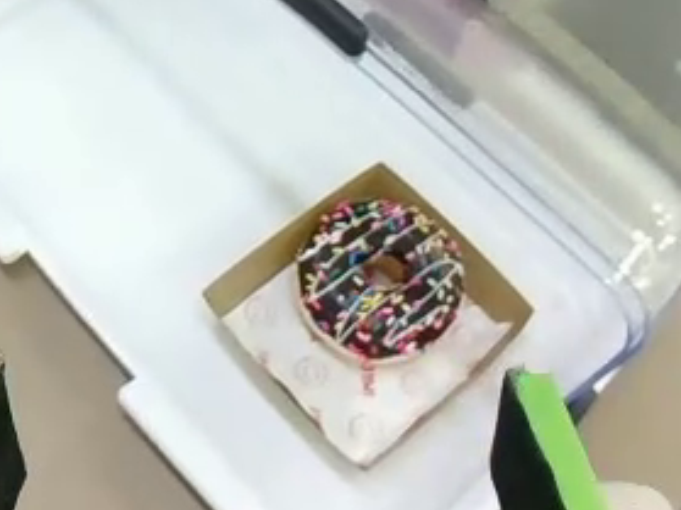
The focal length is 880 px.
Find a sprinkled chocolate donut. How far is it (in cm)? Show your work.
Location: (379, 274)
Opposite edges: (299, 281), (462, 281)
Apparent size = 462 − 299 = 163 px
Actual size ≈ 9.4 cm
Depth = focal length × actual size / apparent size = 880 × 9.4 / 163 = 50.7 cm
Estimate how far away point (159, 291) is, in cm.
50.2
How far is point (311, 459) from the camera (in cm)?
45.4
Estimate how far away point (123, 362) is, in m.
0.461
